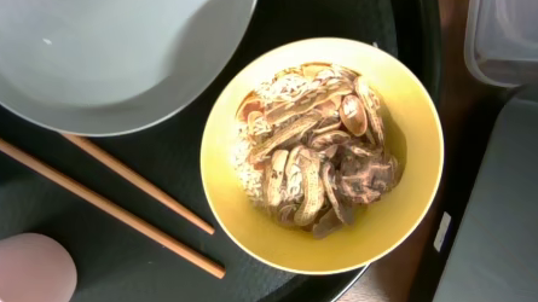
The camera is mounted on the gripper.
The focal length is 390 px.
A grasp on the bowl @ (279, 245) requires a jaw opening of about 12cm.
